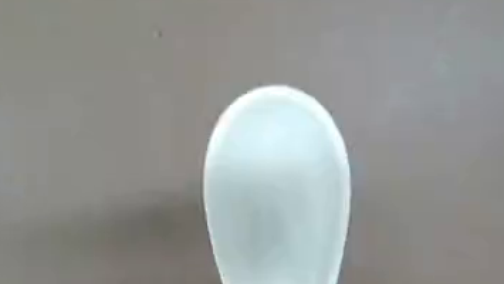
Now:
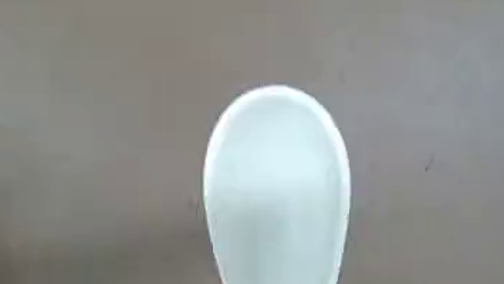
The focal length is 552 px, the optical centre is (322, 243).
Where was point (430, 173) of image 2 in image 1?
hidden
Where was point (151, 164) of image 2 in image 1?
out of view
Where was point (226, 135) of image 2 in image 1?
moved
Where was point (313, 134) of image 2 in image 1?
moved
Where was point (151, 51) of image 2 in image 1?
out of view
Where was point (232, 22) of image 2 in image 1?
out of view
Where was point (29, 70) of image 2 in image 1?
out of view
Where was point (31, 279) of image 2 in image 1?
out of view
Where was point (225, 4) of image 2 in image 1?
out of view
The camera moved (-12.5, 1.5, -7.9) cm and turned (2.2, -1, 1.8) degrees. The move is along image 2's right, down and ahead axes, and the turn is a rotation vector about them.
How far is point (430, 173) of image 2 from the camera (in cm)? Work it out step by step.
Same point in image 1: hidden, so can't triangulate
Estimated depth ≈ 46.2 cm
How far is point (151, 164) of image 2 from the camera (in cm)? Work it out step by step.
Same point in image 1: out of view, so can't triangulate
Estimated depth ≈ 46.4 cm
